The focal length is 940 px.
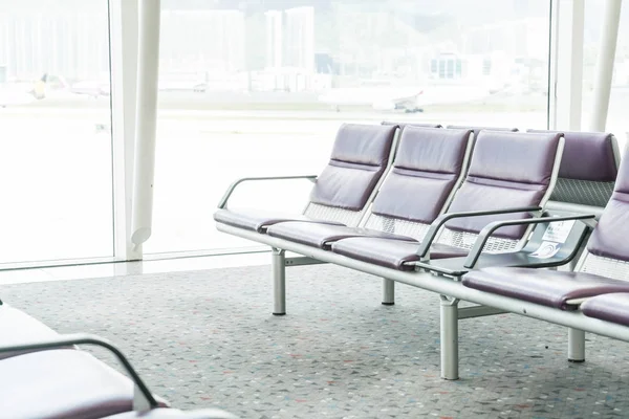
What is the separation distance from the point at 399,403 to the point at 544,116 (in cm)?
519

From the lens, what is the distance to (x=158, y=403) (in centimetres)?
200

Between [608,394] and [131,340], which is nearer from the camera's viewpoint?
[608,394]

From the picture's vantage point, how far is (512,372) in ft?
12.7

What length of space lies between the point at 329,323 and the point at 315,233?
54 centimetres

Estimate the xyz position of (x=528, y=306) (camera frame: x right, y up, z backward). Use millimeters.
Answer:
(728, -329, -3199)

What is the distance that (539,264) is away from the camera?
3.82m

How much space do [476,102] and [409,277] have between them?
4511 mm

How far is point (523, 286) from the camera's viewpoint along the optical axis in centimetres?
323

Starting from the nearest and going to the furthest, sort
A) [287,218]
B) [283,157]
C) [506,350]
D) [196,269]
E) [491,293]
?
[491,293] → [506,350] → [287,218] → [196,269] → [283,157]

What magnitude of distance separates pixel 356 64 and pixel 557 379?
4320mm

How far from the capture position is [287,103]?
292 inches

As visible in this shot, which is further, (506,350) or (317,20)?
(317,20)

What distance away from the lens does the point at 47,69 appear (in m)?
6.62

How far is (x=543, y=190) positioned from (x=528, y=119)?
4.22m

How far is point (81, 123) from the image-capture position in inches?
266

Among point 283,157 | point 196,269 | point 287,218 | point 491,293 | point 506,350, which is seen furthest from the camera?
point 283,157

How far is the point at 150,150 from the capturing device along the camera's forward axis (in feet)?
20.4

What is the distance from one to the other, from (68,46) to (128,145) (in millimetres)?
844

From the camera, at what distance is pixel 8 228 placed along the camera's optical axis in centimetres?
677

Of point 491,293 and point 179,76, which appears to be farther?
point 179,76

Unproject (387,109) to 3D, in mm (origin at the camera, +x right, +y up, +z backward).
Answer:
(604, 829, -7809)

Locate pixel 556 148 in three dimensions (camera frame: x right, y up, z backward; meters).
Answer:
(1.06, 0.27, -4.12)
